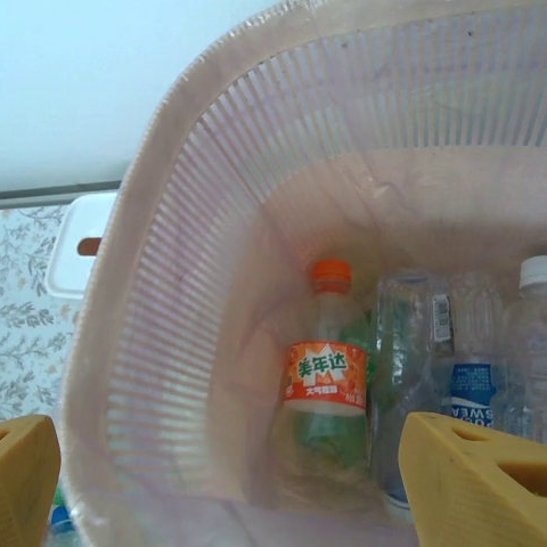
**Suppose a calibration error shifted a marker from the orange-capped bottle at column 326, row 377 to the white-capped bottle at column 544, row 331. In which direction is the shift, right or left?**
right

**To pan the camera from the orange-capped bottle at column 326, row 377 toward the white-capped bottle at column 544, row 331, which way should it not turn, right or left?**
left

